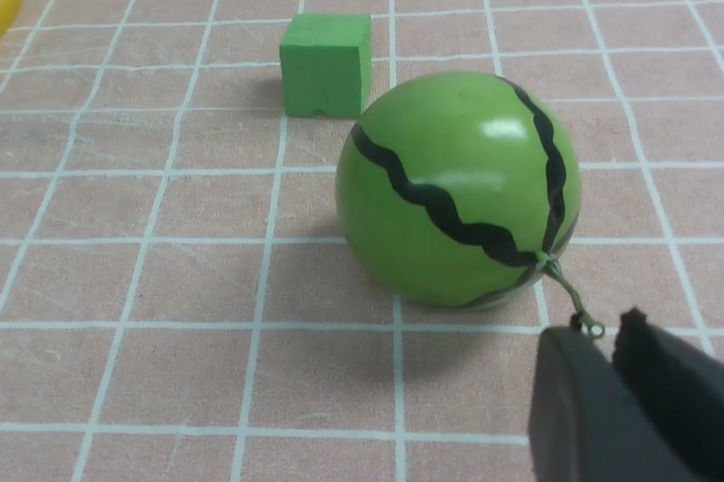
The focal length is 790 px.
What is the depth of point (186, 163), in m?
0.346
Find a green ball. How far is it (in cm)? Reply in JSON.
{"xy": [456, 182], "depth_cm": 22.8}
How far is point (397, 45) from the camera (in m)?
0.398
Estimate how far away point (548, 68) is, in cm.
37.1
